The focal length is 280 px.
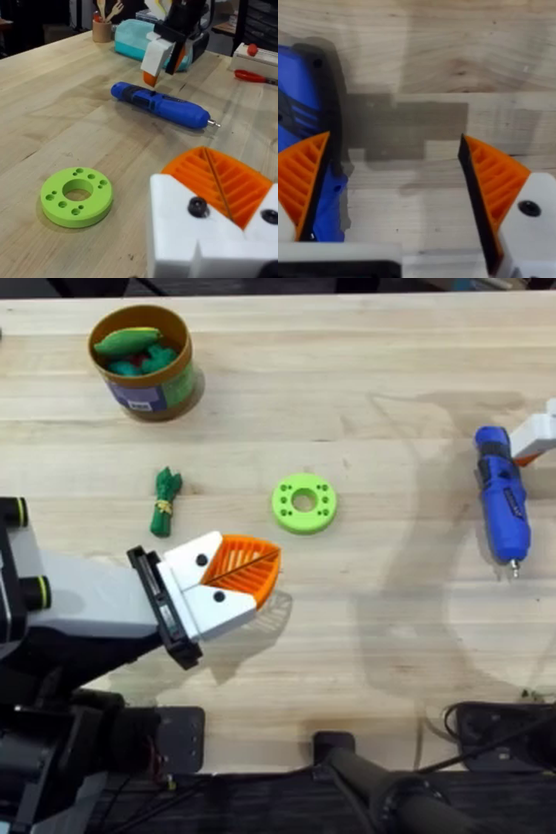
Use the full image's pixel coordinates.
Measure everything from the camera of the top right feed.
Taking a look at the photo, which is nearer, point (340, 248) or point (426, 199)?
point (340, 248)

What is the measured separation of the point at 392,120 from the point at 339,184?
67 mm

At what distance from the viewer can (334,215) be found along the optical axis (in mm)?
235

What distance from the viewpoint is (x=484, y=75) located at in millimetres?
222

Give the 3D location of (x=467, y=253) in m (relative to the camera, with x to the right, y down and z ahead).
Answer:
(0.053, 0.122, 0.309)

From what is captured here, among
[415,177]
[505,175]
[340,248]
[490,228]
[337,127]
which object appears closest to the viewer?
[340,248]

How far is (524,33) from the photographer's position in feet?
0.694

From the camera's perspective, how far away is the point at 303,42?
19.8cm

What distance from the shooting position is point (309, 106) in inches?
7.20

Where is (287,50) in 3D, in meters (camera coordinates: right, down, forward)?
(-0.083, -0.057, 0.173)

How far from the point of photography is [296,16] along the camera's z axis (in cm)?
19.0

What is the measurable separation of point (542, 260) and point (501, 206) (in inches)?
1.15

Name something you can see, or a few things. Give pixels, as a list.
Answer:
- screwdriver (307, 132)

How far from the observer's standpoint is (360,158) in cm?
24.5

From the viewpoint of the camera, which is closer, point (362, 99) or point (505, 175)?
point (505, 175)

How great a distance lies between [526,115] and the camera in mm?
241

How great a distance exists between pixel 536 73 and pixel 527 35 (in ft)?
0.101

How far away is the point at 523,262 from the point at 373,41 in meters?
0.166
